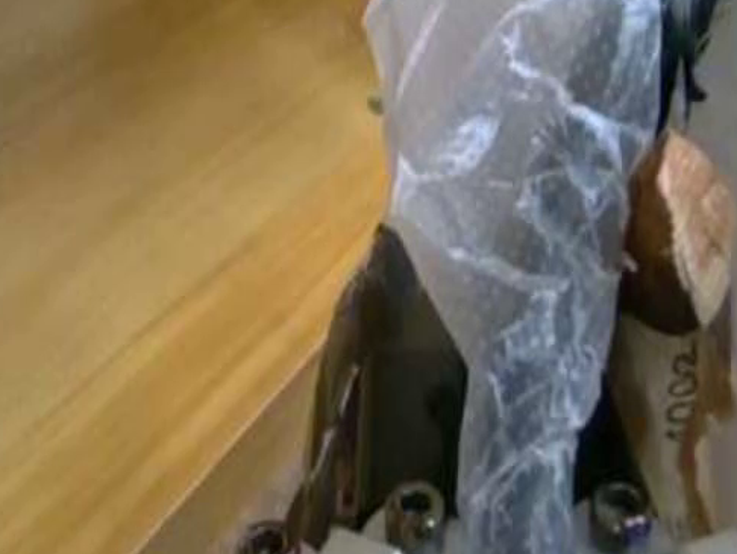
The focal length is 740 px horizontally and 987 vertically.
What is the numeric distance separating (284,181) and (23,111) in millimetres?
141

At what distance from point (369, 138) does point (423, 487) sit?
37.8 centimetres

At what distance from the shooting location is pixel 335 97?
489 mm

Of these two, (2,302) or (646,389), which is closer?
(646,389)

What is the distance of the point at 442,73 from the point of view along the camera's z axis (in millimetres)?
124

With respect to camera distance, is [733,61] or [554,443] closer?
[554,443]

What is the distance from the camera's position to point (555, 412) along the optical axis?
11.0cm

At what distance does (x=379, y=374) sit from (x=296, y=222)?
30.3cm

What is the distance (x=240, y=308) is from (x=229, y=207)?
0.177 feet

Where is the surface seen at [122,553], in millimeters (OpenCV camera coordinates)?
(-101, 85, 303)

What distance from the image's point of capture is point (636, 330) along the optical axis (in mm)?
129

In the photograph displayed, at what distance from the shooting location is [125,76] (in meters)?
0.443

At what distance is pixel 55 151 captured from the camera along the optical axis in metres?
0.400

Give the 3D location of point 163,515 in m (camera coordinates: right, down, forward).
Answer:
(-0.088, 0.077, 0.317)

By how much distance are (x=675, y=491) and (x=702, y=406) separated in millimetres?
13

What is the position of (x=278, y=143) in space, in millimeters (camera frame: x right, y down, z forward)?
(-53, -60, 453)

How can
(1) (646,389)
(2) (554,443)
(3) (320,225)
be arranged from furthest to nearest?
1. (3) (320,225)
2. (1) (646,389)
3. (2) (554,443)

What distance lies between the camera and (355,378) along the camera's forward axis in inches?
5.02

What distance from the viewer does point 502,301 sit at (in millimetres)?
113

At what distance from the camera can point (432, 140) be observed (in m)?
0.121

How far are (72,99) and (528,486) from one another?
0.380 m

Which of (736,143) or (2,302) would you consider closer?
(736,143)

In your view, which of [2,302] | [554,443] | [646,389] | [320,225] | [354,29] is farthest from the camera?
[354,29]
